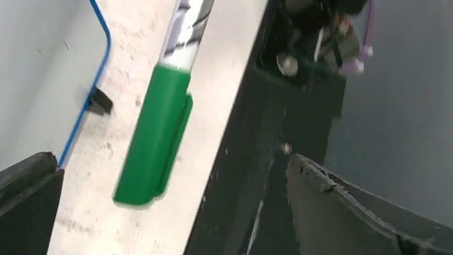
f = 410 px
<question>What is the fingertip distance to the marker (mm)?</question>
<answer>Around 42 millimetres</answer>
